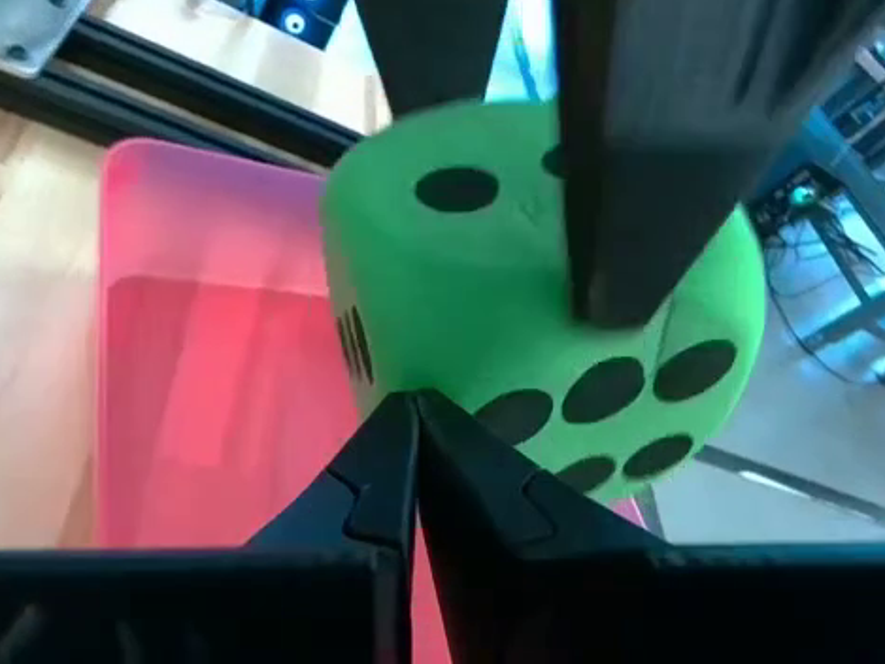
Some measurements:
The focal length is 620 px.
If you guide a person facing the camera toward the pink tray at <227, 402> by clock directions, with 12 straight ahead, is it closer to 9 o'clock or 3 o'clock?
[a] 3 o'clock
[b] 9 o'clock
a
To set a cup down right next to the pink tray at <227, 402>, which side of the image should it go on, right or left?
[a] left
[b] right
a
